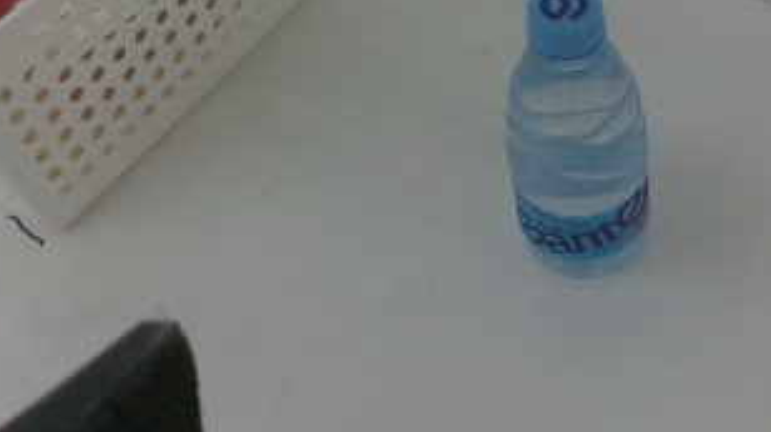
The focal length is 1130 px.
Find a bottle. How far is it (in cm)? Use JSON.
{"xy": [578, 139], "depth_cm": 47.2}
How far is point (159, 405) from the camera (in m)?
0.105
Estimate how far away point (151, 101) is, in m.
0.615
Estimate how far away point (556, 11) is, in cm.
44.6
